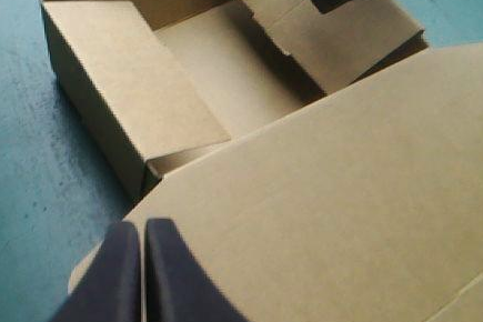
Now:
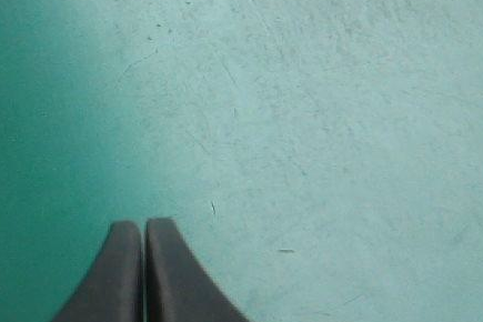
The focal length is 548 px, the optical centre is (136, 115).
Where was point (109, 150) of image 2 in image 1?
out of view
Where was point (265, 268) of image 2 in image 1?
out of view
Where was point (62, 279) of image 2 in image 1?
out of view
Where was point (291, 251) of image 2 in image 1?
out of view
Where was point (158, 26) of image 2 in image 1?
[34, 204]
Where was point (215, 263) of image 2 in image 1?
out of view
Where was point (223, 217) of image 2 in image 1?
out of view
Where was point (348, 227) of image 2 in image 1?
out of view
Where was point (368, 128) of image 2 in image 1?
hidden
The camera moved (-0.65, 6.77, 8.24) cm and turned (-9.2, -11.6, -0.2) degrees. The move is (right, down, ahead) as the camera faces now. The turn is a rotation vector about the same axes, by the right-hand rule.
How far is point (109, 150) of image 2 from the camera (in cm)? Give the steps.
In image 1: out of view, so can't triangulate
Depth by eye ≈ 38.7 cm
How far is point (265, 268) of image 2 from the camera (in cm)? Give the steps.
In image 1: out of view, so can't triangulate
Depth by eye ≈ 34.0 cm
